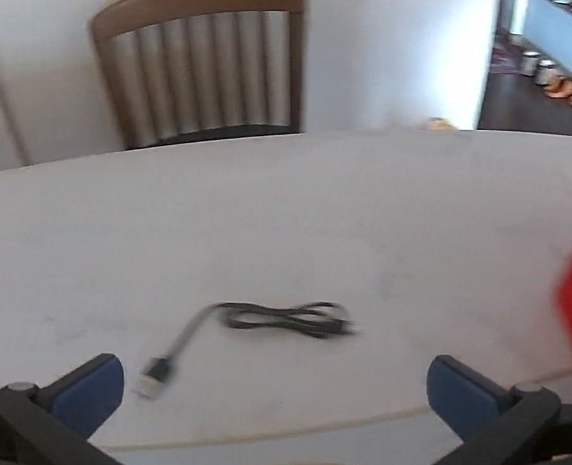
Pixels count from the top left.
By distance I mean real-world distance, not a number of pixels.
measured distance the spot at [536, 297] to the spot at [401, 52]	958 mm
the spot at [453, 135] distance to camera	467 mm
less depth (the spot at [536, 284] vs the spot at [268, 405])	The spot at [268, 405]
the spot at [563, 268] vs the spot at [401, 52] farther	The spot at [401, 52]
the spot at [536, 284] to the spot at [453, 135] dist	201 mm
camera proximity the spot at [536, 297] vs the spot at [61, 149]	The spot at [536, 297]
